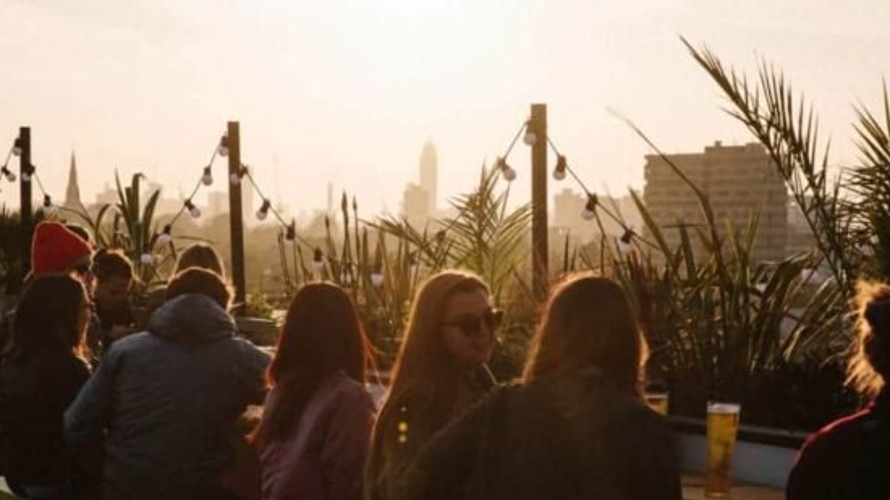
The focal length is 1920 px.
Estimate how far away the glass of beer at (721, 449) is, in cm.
354.7
